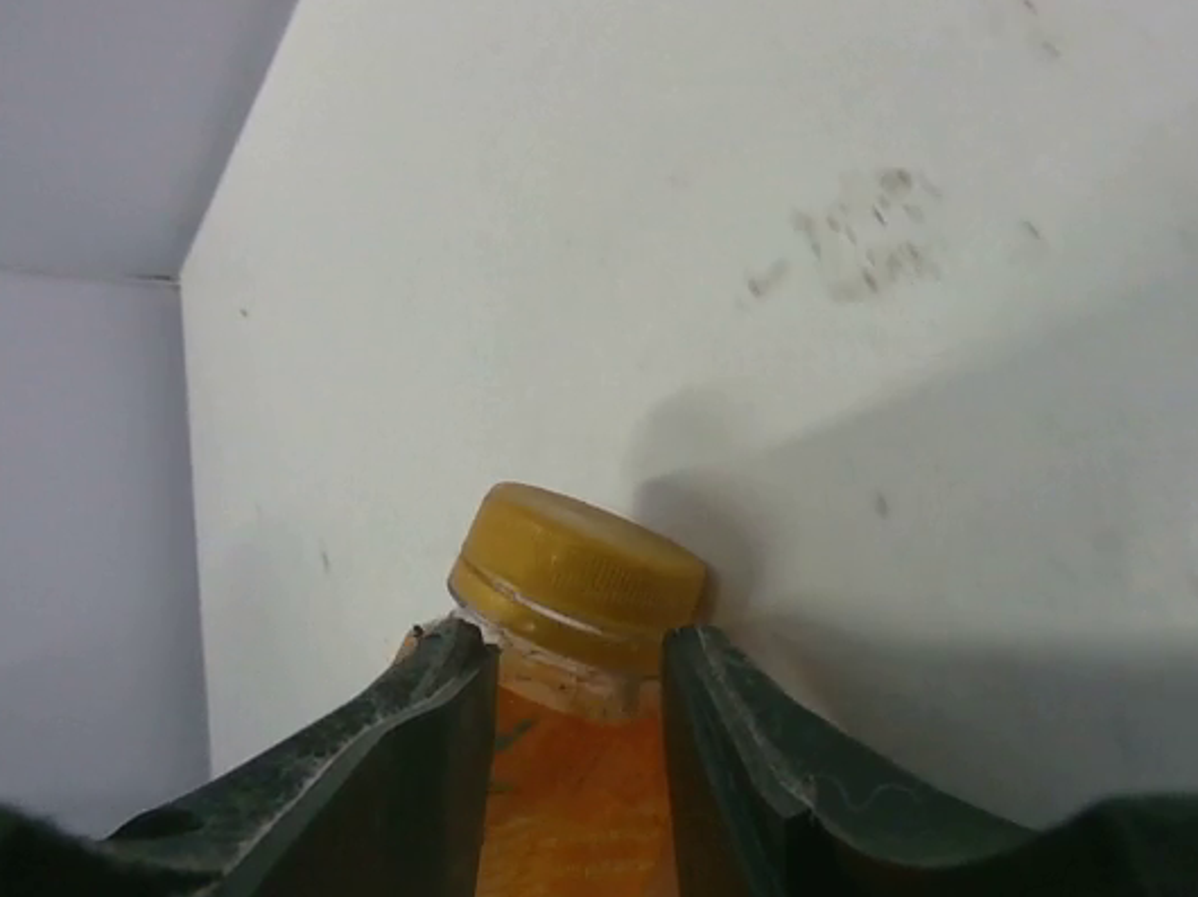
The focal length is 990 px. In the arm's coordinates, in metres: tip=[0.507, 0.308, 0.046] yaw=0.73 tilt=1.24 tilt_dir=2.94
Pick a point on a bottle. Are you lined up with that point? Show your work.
Bottle: at (573, 586)
Going straight down, the gripper lands at: (576, 638)
Gap right in the image ≈ 0.002 m
Gap up in the image ≈ 0.009 m
Image right, in the arm's axes = (cos(yaw), sin(yaw)) = (cos(0.73), sin(0.73)) = (0.745, 0.667)
Image up, in the arm's axes = (-sin(yaw), cos(yaw)) = (-0.667, 0.745)
Move = gap right × image right + gap up × image up = 0.002 × (0.745, 0.667) + 0.009 × (-0.667, 0.745) = (-0.005, 0.008) m
Target = tip + move = (0.507, 0.308) + (-0.005, 0.008) = (0.502, 0.316) m
Length of the move = √((-0.005)² + 0.008²) = 0.009 m
Lined up (within 0.02 m)? 0.009 < 0.02, so yes
